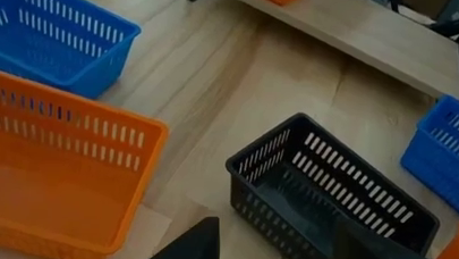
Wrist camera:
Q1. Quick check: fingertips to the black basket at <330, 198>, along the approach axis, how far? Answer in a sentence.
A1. The approach-axis offset between the TCP and the black basket at <330, 198> is 23.1 cm.

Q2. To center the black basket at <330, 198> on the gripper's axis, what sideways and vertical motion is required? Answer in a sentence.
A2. In the tool frame, pointing the fingers straight at the black basket at <330, 198> calls for a shift of 7.0 cm right and 9.0 cm down.

